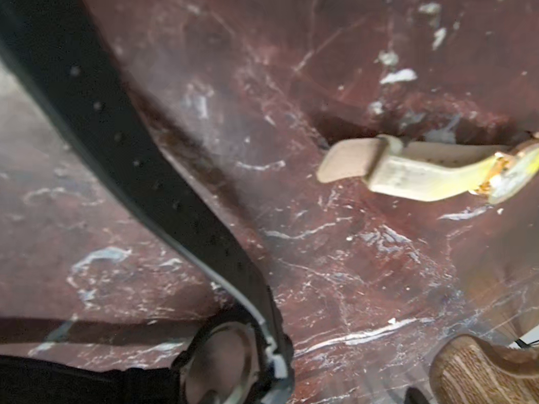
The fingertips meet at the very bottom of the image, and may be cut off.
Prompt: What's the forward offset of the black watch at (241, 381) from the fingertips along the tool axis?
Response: about 21 mm

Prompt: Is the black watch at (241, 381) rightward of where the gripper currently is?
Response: nope

